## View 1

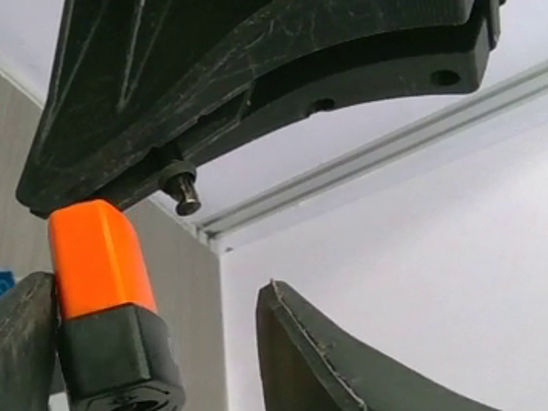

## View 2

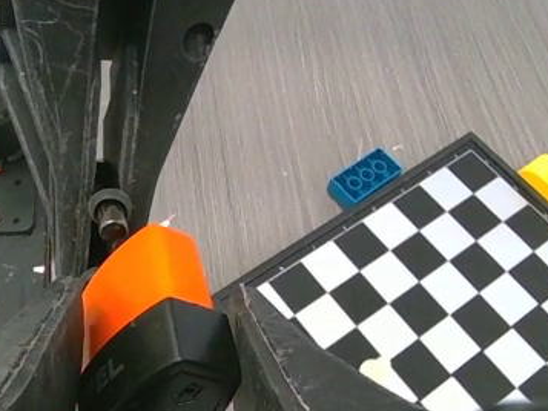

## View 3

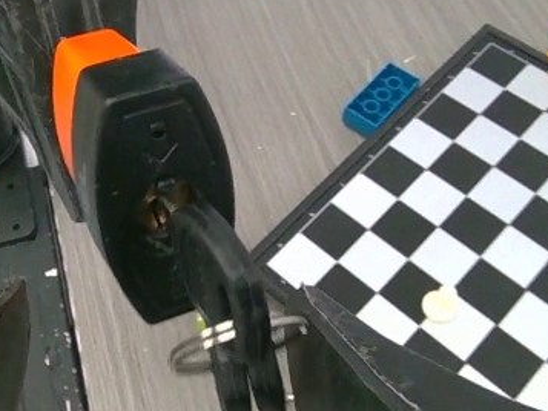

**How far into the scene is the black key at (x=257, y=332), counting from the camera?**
9.4 cm

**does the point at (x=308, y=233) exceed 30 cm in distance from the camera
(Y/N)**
Y

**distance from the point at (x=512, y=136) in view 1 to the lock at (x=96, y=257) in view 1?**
86.7 cm

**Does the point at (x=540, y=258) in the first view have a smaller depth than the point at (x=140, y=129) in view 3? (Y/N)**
N

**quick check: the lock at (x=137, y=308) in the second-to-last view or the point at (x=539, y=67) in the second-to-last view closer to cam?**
the lock at (x=137, y=308) in the second-to-last view

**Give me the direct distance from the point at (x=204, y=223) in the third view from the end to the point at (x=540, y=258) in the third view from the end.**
49.8 cm

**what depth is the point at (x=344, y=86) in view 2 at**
70.7 cm

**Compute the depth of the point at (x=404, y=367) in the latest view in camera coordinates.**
9.6 cm

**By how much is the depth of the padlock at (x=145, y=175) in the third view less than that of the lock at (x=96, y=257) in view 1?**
3.2 cm

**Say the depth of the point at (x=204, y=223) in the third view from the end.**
108.7 cm

